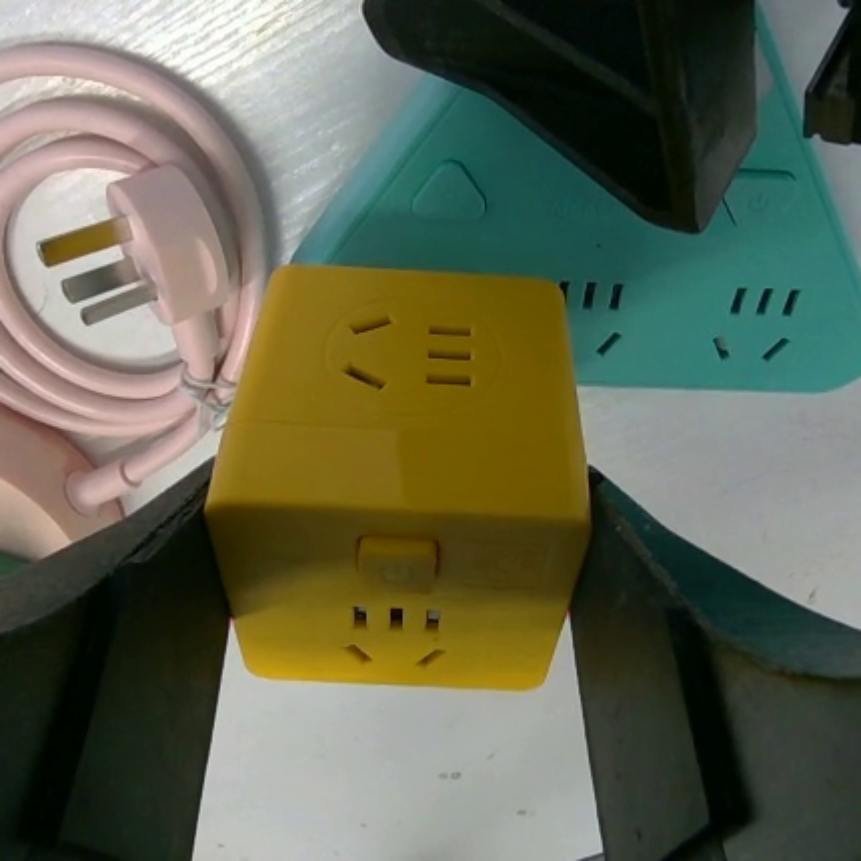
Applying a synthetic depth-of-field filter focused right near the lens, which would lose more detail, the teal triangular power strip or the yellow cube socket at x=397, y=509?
The teal triangular power strip
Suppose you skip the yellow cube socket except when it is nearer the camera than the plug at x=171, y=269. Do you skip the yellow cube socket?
No
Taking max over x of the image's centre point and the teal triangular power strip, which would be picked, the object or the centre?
The object
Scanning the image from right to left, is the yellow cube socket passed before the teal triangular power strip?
No
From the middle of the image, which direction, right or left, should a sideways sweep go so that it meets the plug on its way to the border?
Left
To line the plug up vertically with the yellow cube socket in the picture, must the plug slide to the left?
No
